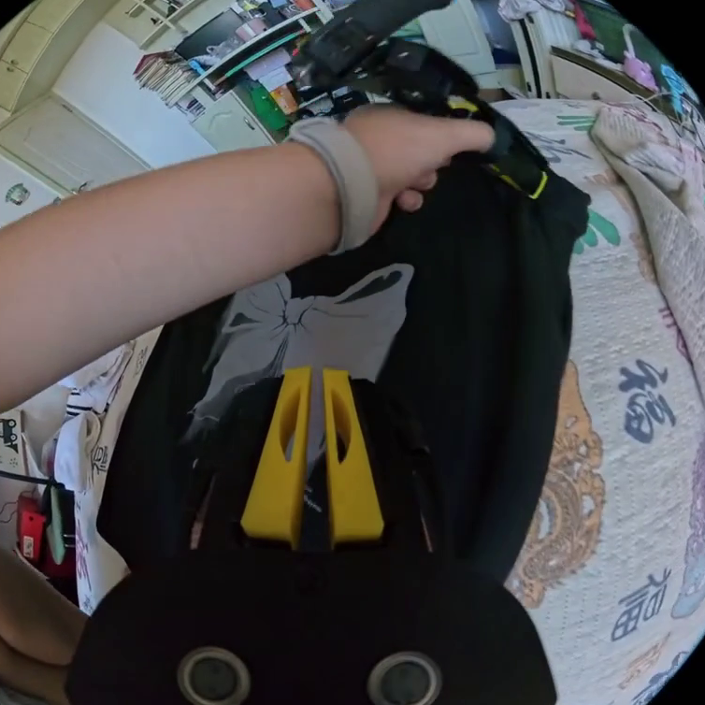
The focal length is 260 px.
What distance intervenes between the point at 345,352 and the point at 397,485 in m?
0.161

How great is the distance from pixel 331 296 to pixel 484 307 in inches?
5.47

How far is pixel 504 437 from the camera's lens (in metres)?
0.153

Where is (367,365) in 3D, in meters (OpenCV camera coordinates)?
(0.012, 0.010, 0.211)

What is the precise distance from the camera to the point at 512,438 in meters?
0.151

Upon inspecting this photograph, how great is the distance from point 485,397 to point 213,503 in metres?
0.171

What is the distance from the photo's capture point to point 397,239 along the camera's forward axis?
0.828 feet

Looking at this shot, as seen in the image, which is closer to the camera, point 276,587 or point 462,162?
point 276,587

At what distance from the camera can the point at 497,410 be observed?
16.2 cm

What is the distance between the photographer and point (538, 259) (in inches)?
7.52

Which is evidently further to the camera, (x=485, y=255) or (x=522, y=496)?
(x=485, y=255)

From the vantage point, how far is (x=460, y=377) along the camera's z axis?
0.180 m

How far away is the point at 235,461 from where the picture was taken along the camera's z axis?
6.8 cm

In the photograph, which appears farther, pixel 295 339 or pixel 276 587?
pixel 295 339

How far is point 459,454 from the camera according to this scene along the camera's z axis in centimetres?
15.9

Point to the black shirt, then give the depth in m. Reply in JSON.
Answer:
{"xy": [484, 315], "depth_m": 0.191}

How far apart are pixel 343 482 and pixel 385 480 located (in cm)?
1.2

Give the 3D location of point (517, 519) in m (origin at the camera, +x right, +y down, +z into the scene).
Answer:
(0.109, 0.100, 0.128)
